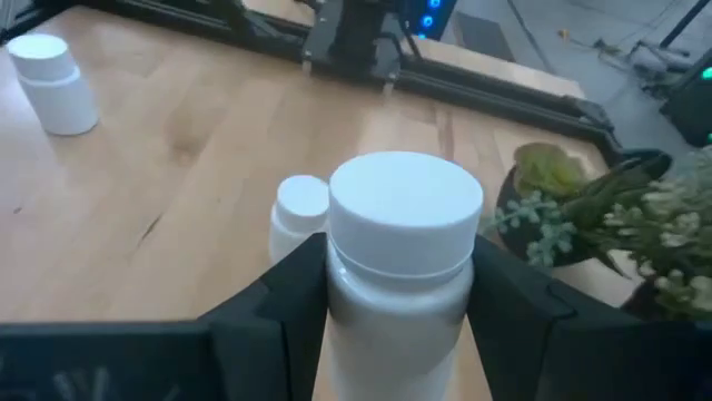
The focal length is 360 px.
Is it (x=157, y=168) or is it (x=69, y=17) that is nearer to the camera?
(x=157, y=168)

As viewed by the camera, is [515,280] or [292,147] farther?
[292,147]

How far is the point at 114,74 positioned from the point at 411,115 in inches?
13.01

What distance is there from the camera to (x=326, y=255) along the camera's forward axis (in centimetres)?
9.4

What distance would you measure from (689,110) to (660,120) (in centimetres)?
16.6

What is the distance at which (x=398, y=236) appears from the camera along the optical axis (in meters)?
0.07

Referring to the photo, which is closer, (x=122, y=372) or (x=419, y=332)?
(x=122, y=372)

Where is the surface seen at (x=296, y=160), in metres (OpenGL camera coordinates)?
(-0.057, 0.038, -0.349)

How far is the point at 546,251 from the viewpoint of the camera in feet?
0.89

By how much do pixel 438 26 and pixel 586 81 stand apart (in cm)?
141.1

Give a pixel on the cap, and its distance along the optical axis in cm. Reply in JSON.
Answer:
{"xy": [403, 228], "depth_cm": 7.5}

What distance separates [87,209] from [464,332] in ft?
0.97

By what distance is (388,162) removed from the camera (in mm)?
96

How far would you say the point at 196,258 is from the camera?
0.26 meters

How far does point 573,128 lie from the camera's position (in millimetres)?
490

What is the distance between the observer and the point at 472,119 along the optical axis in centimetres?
47.5

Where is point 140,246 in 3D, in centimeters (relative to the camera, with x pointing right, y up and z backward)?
(-15.4, -3.3, -25.7)

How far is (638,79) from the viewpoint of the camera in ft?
10.35

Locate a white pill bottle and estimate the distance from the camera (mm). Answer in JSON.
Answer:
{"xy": [403, 251], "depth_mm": 77}
